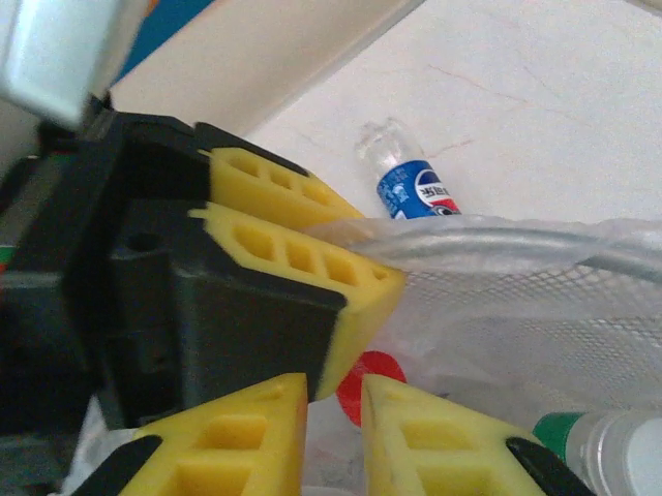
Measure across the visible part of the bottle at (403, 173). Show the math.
Actual span ~ 5.3 cm
Edges: (377, 190), (425, 160)
Span in pixels = sqrt((425 - 377)**2 + (190 - 160)**2) = 57 px
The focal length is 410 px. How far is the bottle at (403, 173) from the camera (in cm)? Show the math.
Depth = focal length * actual span / span in pixels = 410 * 5.3 / 57 = 38.1 cm
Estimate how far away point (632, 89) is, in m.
0.39
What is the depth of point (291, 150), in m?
0.50
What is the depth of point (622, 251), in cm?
9.0
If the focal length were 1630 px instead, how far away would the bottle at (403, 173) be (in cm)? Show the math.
Depth = focal length * actual span / span in pixels = 1630 * 5.3 / 57 = 151.6 cm
